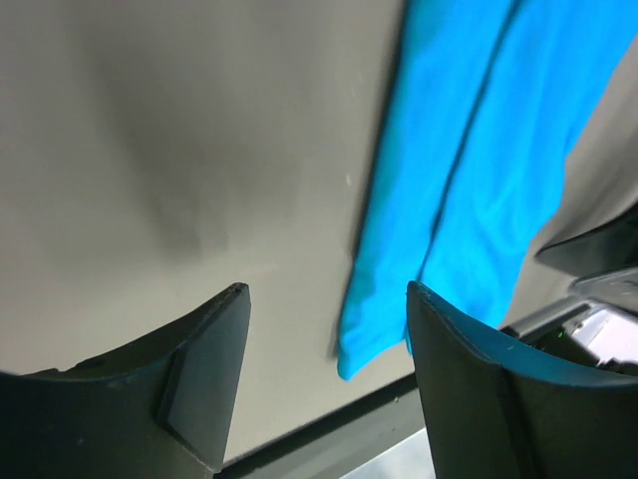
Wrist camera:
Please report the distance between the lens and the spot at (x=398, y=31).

~0.143 m

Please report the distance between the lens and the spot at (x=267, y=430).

~0.287 m

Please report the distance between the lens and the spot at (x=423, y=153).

~0.181 m

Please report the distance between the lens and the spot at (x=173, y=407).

~0.078 m

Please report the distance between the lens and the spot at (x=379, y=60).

~0.146 m

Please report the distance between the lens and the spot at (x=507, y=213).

~0.258 m

